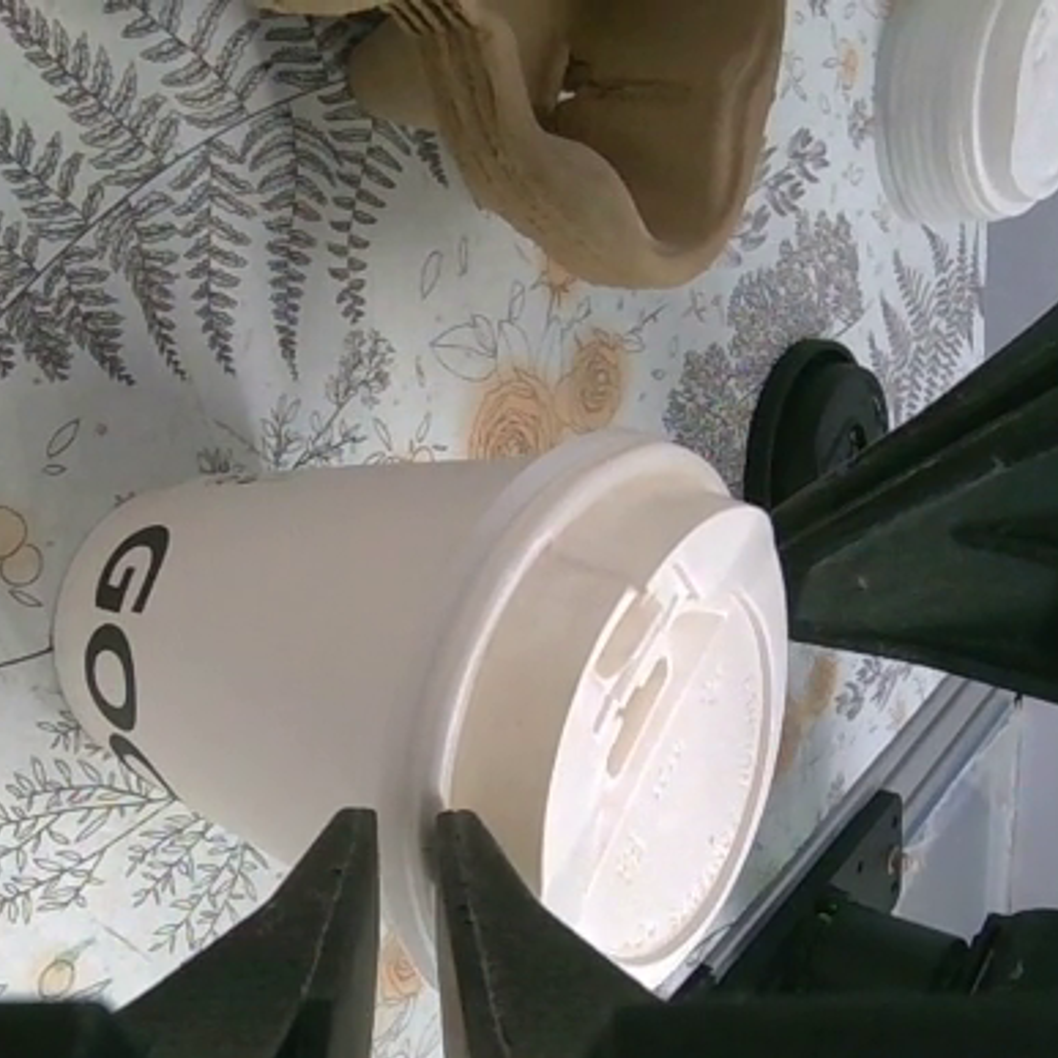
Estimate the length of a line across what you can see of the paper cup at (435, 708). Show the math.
Physical size: about 13.3 cm
Opposite edges: (72, 708), (780, 708)
Size in the image = 780 - 72 = 708 px
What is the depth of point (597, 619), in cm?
14.9
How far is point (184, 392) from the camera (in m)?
0.243
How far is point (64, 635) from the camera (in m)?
0.229
